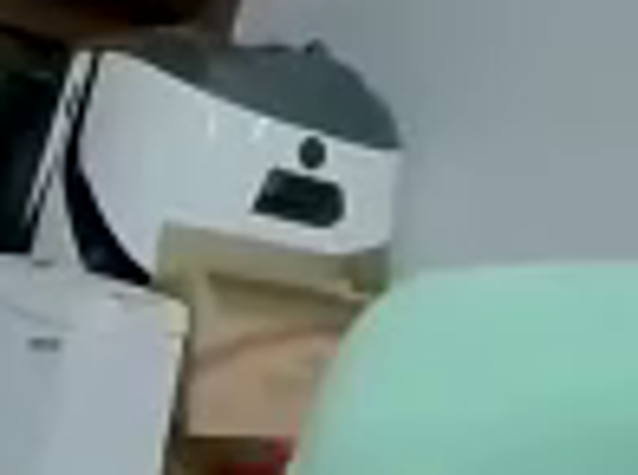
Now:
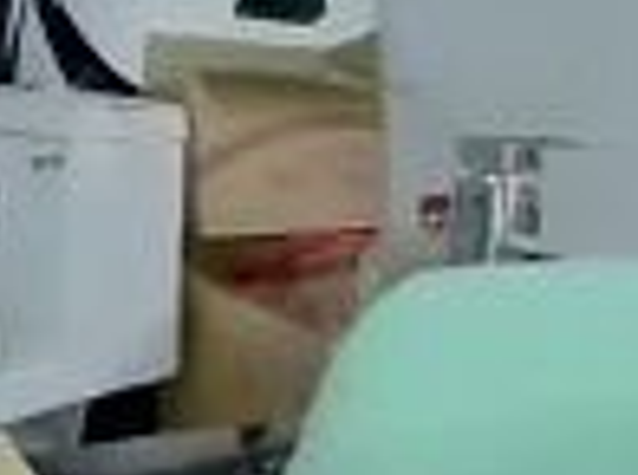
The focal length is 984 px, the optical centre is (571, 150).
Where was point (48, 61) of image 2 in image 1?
[66, 235]
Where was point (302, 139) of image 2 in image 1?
[301, 346]
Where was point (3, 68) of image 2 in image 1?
[21, 236]
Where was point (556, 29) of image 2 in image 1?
[566, 257]
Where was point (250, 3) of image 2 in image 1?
[269, 202]
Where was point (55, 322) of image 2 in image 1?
out of view
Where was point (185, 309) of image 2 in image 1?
out of view
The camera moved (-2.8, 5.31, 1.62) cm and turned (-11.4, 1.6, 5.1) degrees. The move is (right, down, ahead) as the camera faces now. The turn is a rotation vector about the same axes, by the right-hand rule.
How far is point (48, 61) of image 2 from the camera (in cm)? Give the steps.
Match in image 1: (66, 235)
Lens distortion: too large to triangulate
Estimated depth ≈ 139.6 cm
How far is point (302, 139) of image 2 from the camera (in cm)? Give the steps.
Match in image 1: (301, 346)
Lens distortion: too large to triangulate
Estimated depth ≈ 130.3 cm
